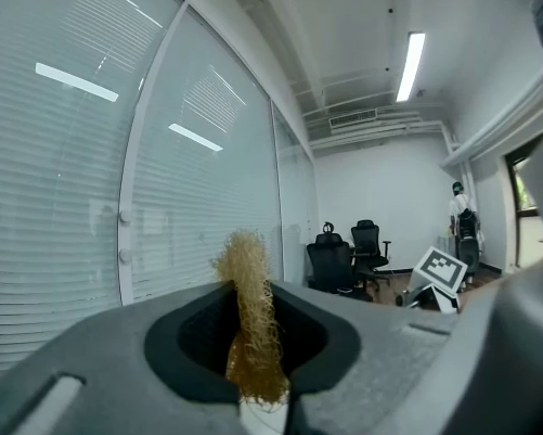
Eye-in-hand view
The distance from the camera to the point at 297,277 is 1.66 m.
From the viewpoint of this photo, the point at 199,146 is 0.57 m away.
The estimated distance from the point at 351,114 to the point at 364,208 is 1.76 m.
